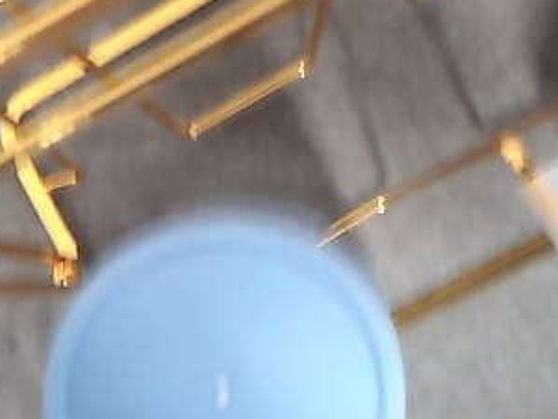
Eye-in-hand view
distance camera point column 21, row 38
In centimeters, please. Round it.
12
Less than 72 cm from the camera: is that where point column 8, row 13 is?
yes
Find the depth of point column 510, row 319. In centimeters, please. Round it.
28
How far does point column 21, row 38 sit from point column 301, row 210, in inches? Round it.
7
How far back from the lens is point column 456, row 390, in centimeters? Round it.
28
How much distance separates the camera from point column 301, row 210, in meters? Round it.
0.28
